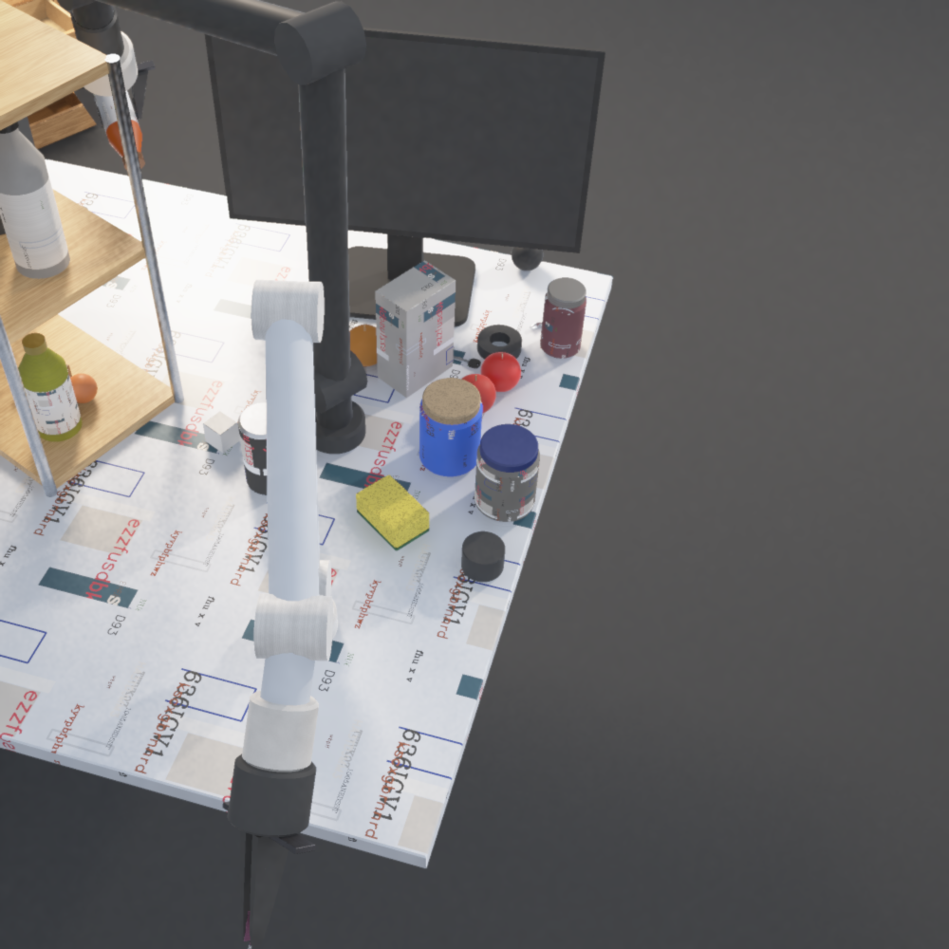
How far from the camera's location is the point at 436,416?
1669 millimetres

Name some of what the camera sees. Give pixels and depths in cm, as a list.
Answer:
- jar (563, 317): 185.4 cm

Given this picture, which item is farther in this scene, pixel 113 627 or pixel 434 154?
pixel 434 154

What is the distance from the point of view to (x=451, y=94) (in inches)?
68.66

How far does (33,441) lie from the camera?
1.62 meters

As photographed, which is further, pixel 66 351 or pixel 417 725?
pixel 66 351

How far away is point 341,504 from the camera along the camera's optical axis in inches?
67.49

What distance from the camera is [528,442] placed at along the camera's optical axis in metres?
1.65

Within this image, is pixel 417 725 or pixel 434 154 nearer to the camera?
pixel 417 725

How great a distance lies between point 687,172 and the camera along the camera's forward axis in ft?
10.96

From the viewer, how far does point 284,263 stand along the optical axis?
2.05m

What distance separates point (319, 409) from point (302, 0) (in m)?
2.57

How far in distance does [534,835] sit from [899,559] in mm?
956

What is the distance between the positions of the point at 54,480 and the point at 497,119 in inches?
31.17

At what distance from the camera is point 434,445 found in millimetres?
1708

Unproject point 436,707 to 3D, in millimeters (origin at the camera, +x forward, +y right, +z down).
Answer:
(1510, -46, 281)

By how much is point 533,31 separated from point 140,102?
2.25 m

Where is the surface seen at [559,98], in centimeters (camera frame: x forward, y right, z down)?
(173.1, 11.7, -52.0)
